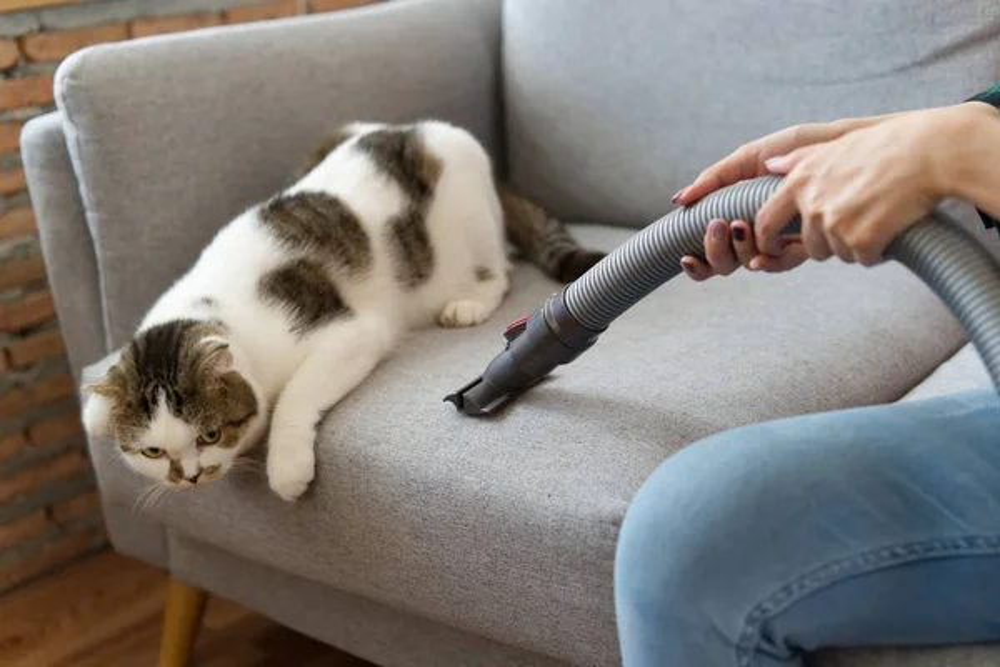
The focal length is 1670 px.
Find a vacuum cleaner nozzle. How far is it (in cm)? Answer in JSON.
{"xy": [525, 357], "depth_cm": 134.7}
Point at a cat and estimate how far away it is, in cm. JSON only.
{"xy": [319, 300], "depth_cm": 155.7}
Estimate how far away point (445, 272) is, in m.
1.684
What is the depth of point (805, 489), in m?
1.083
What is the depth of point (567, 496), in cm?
125.3
